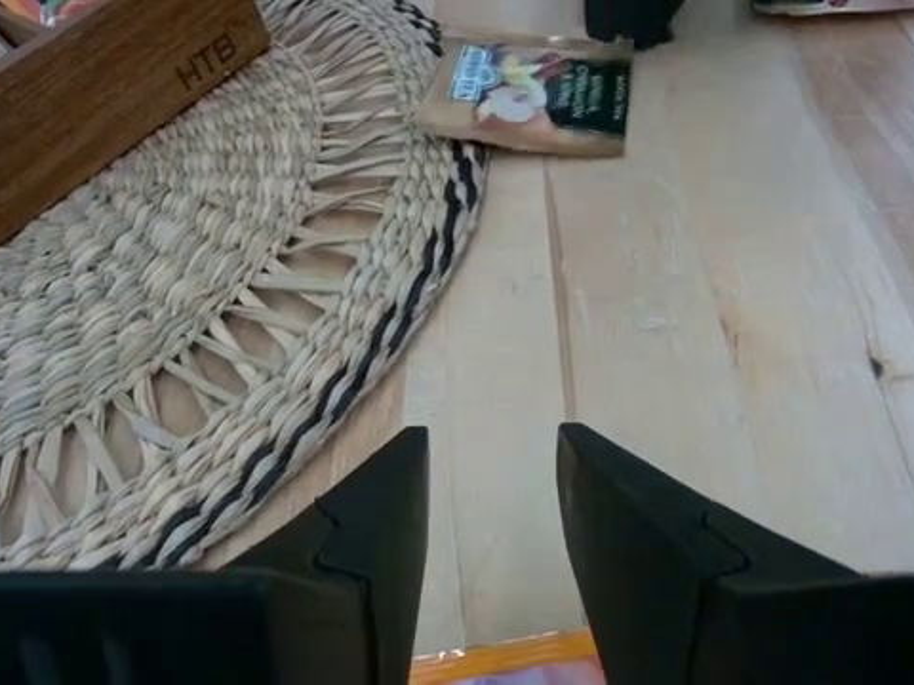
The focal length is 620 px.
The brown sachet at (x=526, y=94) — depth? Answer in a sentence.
The brown sachet at (x=526, y=94) appears at a camera distance of 235 millimetres.
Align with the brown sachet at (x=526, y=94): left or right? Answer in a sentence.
To grasp the brown sachet at (x=526, y=94), the jaws have to slide right.
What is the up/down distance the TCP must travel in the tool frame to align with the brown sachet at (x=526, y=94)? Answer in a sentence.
Aligning the fingers with the brown sachet at (x=526, y=94), as seen in the wrist camera, takes a vertical move of 67 millimetres up.
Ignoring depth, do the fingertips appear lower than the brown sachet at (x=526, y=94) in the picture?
Yes.
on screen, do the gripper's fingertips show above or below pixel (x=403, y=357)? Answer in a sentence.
In the image, the gripper's fingertips are below pixel (x=403, y=357).
